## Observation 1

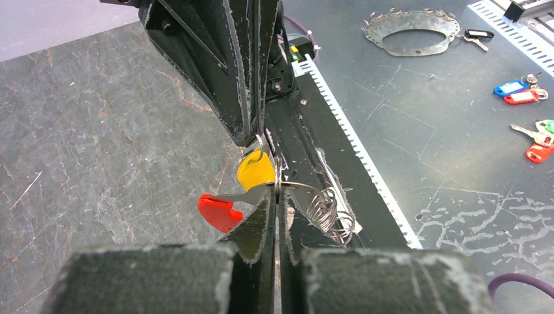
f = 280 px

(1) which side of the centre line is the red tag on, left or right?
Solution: right
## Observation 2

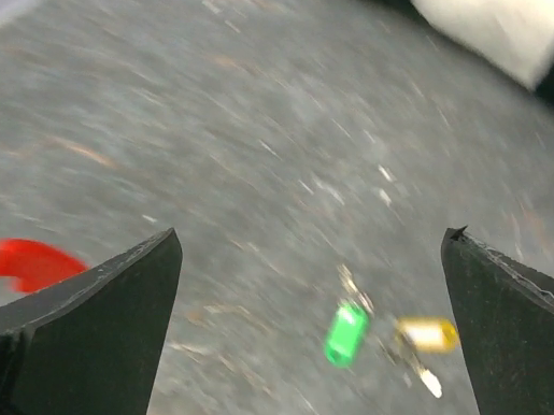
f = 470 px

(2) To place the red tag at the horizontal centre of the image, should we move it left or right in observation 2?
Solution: right
